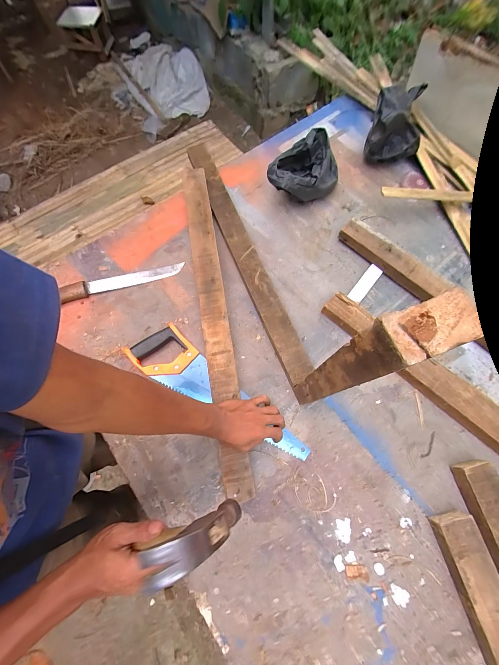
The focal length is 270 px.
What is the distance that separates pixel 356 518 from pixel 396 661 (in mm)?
197

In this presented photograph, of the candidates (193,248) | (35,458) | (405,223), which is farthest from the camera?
(405,223)

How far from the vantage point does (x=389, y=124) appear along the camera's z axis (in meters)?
0.68

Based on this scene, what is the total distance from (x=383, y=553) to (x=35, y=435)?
61.0cm

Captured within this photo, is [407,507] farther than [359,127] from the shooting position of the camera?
No

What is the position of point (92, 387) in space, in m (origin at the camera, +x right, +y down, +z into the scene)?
(-0.151, 0.053, 0.256)

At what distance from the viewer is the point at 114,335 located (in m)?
0.62

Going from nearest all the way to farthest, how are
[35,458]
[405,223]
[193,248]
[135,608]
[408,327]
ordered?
[408,327] → [35,458] → [193,248] → [405,223] → [135,608]

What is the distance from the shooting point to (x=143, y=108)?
1.95m

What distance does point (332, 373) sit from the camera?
0.948 ft

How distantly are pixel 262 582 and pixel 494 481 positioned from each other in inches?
17.75

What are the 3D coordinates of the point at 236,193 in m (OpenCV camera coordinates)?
(-0.037, -0.392, 0.753)

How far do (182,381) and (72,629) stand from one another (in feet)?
3.92

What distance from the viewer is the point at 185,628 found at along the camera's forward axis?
39.19 inches

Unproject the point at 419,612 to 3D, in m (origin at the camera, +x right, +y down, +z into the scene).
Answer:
(0.285, 0.469, 0.447)

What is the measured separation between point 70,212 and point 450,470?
1.51 m

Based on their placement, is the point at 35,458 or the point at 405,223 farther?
the point at 405,223

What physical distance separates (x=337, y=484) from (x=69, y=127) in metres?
2.49

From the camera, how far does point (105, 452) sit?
60.5 centimetres

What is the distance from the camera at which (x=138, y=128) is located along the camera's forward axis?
1904mm

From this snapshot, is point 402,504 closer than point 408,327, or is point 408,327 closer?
point 408,327

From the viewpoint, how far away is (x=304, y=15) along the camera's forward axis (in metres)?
1.55

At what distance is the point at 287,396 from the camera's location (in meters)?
0.57
